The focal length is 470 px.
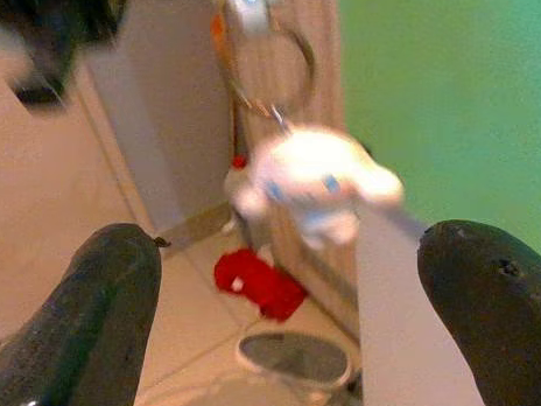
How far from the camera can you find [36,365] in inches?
2.35

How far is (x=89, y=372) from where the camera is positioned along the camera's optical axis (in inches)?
2.48

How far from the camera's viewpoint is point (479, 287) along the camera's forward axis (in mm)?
83

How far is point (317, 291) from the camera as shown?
39.32 inches

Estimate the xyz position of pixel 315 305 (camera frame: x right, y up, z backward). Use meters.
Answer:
(0.106, -0.242, -1.111)

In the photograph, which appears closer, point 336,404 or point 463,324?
point 463,324

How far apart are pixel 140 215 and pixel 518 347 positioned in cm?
122.2

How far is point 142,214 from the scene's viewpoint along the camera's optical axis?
1236 millimetres

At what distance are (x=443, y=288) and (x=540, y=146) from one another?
0.571 ft

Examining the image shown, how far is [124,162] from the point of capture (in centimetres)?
114.0

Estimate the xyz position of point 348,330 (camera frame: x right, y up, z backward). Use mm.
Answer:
(158, -260, -953)

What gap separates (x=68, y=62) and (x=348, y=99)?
248 mm

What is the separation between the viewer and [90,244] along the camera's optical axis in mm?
91

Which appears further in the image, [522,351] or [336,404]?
[336,404]

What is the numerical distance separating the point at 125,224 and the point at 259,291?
105.6cm

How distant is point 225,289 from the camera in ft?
4.00

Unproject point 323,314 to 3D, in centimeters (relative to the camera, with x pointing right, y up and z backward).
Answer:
(12.2, -25.8, -108.3)

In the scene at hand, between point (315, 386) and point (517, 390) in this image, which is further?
point (315, 386)

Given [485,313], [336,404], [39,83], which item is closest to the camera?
[485,313]

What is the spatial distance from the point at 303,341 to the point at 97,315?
0.99m

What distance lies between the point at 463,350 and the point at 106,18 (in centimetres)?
15.0

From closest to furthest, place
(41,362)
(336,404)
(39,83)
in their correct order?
1. (41,362)
2. (39,83)
3. (336,404)

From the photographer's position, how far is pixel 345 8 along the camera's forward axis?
318mm
